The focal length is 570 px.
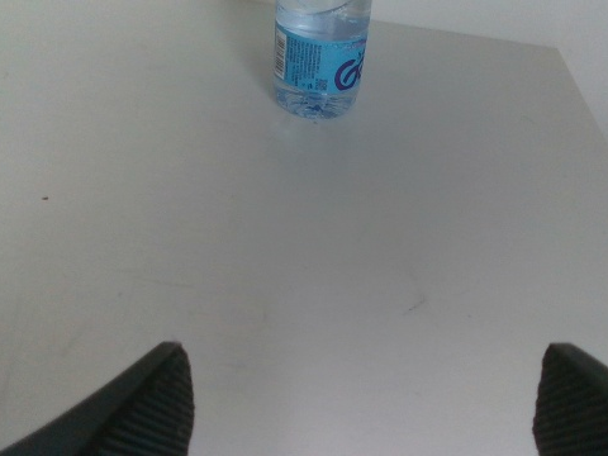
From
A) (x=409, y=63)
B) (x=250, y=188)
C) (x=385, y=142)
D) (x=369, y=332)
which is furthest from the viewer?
(x=409, y=63)

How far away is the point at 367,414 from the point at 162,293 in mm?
117

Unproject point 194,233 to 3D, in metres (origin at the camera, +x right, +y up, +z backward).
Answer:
(-0.062, -0.003, -0.327)

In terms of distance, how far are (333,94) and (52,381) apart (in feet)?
0.868

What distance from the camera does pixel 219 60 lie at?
0.505 m

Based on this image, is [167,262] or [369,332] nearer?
[369,332]

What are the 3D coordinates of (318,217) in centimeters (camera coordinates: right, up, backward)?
(0.9, 0.7, -35.0)

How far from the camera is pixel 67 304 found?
27.8 centimetres

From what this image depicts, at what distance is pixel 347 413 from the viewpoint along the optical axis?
246 millimetres

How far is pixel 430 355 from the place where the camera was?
10.81 inches

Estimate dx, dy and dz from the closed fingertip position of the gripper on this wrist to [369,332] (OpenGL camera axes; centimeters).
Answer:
(2.0, -1.9, -16.4)

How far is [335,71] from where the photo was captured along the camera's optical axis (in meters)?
0.399

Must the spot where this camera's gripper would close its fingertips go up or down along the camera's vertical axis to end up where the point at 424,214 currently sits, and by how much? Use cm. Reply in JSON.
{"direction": "up", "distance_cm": 4.1}

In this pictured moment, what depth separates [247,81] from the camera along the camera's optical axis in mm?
480

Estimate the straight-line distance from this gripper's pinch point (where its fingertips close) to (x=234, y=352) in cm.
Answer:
15.6

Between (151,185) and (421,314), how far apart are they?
0.593 ft

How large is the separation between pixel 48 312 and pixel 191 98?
0.744 ft

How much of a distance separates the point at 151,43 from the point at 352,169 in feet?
0.791

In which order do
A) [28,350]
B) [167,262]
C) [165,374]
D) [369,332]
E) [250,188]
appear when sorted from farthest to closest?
1. [250,188]
2. [167,262]
3. [369,332]
4. [28,350]
5. [165,374]

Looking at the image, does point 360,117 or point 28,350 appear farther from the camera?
point 360,117

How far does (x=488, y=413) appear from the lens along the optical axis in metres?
0.252

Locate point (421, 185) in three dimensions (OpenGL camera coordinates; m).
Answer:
(0.080, 0.029, -0.387)

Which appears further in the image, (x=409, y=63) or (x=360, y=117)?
(x=409, y=63)

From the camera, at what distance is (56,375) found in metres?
0.247

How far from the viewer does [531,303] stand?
1.017 ft

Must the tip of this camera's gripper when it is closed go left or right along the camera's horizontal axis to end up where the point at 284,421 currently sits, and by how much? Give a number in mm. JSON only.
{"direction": "left", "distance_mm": 21}

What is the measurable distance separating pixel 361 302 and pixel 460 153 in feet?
0.597
